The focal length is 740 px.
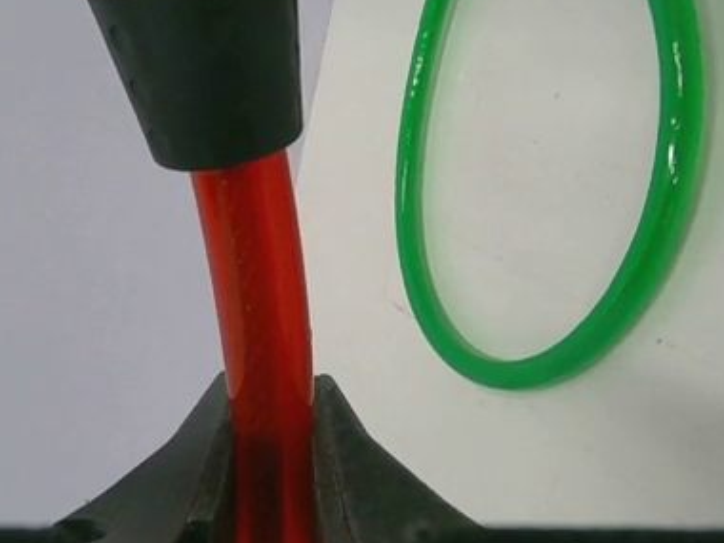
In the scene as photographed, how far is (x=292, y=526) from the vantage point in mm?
112

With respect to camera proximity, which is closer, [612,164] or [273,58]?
[273,58]

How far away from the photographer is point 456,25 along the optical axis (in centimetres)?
37.9

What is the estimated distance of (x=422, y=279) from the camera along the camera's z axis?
0.371 meters

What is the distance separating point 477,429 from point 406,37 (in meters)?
0.225

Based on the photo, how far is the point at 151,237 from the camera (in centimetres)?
52.4

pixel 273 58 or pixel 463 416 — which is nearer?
pixel 273 58

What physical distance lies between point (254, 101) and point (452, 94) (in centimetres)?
30.5

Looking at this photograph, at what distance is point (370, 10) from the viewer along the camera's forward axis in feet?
1.548

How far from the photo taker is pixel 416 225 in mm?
385

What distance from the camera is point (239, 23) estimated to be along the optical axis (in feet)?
0.259

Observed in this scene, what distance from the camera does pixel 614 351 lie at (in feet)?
0.863

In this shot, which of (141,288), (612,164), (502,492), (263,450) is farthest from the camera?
(141,288)

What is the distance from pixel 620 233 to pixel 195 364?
38.2 centimetres

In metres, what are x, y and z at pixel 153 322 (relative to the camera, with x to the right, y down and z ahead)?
(-0.157, 0.039, 0.544)

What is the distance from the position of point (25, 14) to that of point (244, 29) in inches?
17.41

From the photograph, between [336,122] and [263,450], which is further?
[336,122]

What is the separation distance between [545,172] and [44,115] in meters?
0.333

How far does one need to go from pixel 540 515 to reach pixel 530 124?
0.157 m

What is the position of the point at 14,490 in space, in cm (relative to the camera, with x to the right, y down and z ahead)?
(-26.5, 16.7, 53.7)

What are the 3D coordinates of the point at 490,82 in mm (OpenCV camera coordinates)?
(58, -86, 346)

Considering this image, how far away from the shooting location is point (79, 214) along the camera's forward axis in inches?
19.65

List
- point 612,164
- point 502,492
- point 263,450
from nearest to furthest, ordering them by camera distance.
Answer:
point 263,450 < point 612,164 < point 502,492
